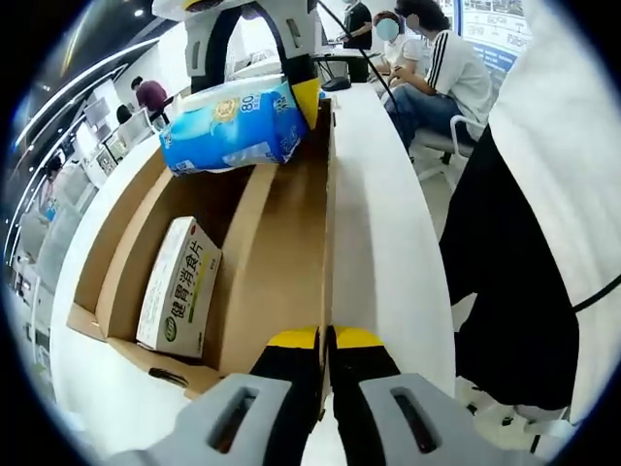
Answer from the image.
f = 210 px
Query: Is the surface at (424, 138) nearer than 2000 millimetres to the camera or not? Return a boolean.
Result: true
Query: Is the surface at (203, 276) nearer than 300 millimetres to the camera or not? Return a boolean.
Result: true
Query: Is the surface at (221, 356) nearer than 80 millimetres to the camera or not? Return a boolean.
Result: false
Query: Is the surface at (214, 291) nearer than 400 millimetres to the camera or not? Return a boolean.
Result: true
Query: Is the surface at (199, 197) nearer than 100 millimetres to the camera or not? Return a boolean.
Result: false
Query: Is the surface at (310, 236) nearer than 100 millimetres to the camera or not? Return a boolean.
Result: false
